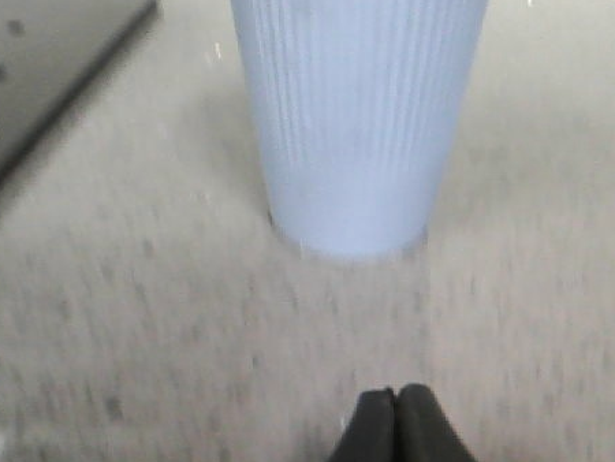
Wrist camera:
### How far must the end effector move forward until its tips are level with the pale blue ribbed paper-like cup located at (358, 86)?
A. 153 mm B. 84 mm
B

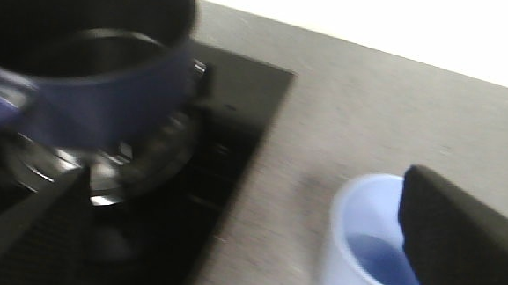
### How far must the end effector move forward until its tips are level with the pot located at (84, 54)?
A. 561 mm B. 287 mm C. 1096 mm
B

